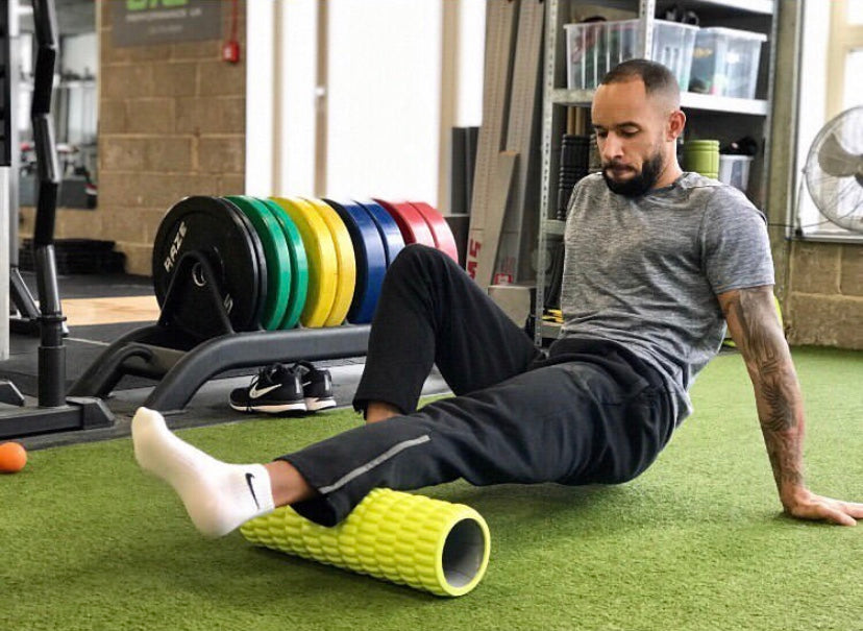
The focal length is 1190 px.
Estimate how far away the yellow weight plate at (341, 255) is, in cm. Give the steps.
Edge pixels: (323, 201), (338, 326)
True span ≈ 37.1 cm
Apparent span = √((338 - 323)² + (326 - 201)²) = 126 px
Distance from the camera = focal length · true span / apparent span = 1190 · 37.1 / 126 = 350.4 cm
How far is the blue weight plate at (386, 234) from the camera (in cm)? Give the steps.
Edge pixels: (359, 201), (389, 265)
True span ≈ 21.5 cm
Apparent span = √((389 - 359)² + (265 - 201)²) = 71 px
Distance from the camera = focal length · true span / apparent span = 1190 · 21.5 / 71 = 360.4 cm
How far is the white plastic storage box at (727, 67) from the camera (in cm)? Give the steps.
Edge pixels: (692, 57), (759, 68)
True span ≈ 27.5 cm
Apparent span = √((759 - 692)² + (68 - 57)²) = 68 px
Distance from the camera = focal length · true span / apparent span = 1190 · 27.5 / 68 = 481.2 cm
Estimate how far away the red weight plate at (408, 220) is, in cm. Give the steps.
Edge pixels: (375, 200), (434, 246)
True span ≈ 22.9 cm
Apparent span = √((434 - 375)² + (246 - 200)²) = 75 px
Distance from the camera = focal length · true span / apparent span = 1190 · 22.9 / 75 = 363.3 cm
